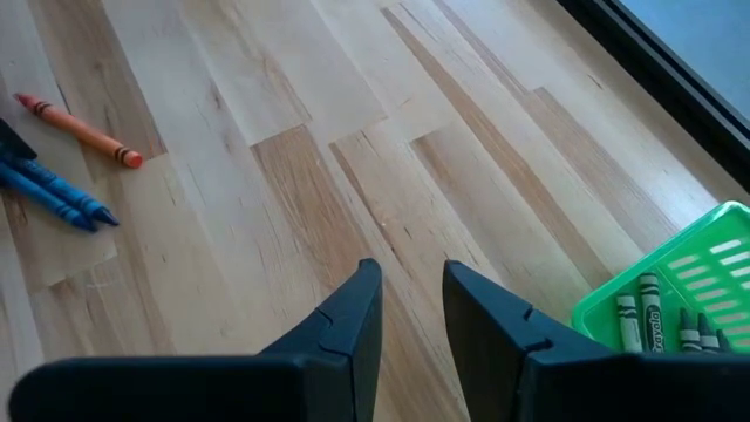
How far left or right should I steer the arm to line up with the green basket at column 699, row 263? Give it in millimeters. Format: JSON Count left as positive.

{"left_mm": -162}

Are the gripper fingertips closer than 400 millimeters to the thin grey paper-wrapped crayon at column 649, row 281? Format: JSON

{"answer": true}

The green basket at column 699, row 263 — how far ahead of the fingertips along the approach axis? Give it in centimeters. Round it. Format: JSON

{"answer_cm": 9}

